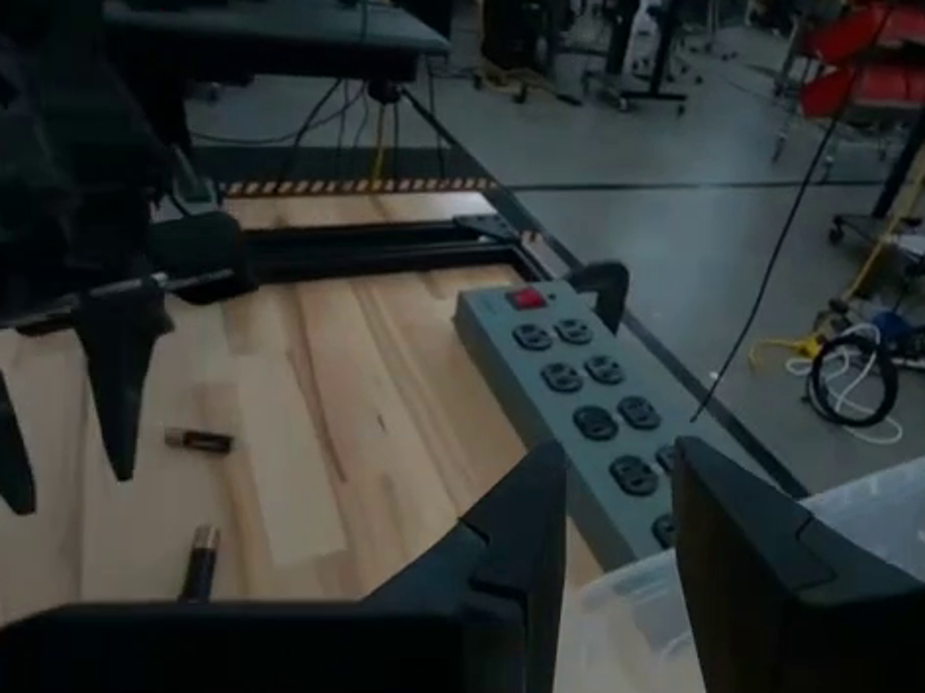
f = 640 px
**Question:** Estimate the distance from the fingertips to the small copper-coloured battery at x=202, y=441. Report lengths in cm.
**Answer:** The gap is 39.0 centimetres.

